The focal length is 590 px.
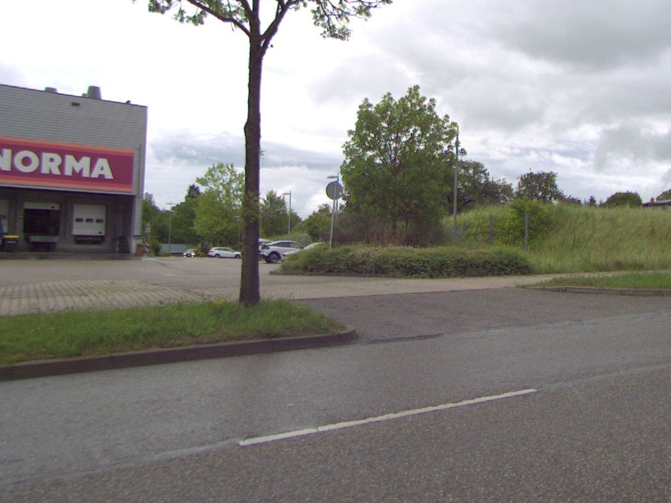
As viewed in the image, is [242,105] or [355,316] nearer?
[242,105]

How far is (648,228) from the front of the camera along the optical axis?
26.4 m

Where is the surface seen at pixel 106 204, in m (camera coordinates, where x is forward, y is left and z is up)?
(55.67, 21.02, 4.17)

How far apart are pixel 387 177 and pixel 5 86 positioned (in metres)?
38.1

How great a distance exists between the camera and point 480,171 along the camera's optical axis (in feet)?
213

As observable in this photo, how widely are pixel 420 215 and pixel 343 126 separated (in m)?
4.51

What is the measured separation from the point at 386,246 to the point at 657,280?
7.17 meters

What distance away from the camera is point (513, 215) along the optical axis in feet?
84.7

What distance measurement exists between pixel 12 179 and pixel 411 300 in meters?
45.0

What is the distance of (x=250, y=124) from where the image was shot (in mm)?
9232

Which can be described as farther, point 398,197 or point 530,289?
point 398,197

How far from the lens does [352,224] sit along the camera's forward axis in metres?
22.3

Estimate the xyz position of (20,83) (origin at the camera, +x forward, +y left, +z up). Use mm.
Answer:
(46933, 24514, 12657)

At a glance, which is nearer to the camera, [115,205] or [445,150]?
[445,150]

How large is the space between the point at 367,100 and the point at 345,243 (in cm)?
634

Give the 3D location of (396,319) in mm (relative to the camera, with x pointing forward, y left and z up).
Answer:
(9357, -981, -1022)

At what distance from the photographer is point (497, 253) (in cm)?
1728

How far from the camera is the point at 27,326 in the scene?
7806mm

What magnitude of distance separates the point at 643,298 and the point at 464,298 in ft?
13.7

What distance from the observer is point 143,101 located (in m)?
51.7

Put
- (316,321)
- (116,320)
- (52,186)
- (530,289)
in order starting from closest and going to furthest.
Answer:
(116,320) → (316,321) → (530,289) → (52,186)

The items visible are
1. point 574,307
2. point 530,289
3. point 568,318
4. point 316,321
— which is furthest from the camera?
point 530,289

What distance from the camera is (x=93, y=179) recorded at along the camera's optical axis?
49992 mm
